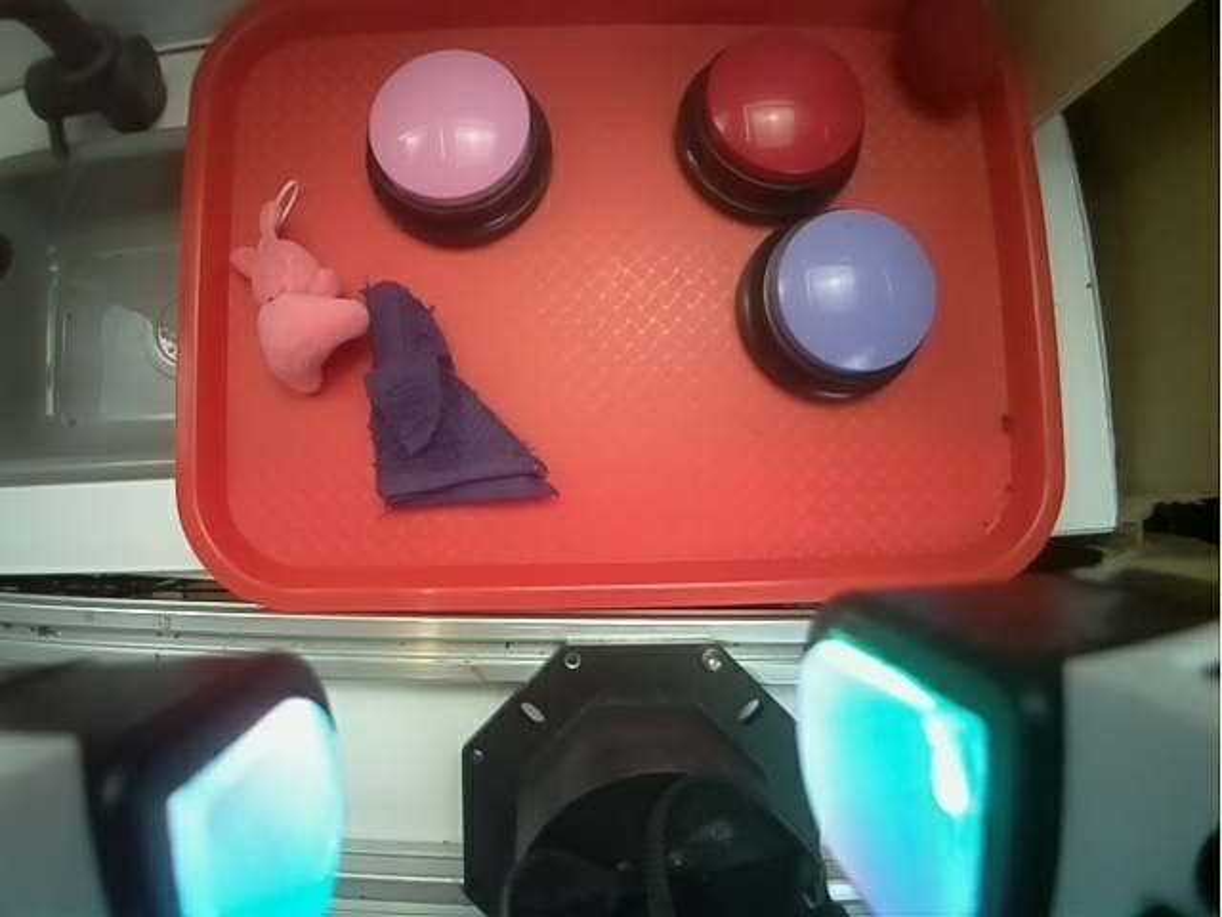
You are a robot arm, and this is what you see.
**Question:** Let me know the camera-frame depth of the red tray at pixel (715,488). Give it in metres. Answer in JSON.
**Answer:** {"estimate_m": 0.290}

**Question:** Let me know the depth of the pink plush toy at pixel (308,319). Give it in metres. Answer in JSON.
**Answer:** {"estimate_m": 0.255}

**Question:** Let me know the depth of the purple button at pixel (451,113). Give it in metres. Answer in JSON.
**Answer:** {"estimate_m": 0.264}

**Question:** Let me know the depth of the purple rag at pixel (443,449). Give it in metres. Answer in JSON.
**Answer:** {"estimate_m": 0.277}

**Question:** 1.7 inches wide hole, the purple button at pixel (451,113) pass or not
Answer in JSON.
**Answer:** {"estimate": false}

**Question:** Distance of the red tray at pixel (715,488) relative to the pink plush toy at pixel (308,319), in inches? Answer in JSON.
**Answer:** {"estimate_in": 7.5}

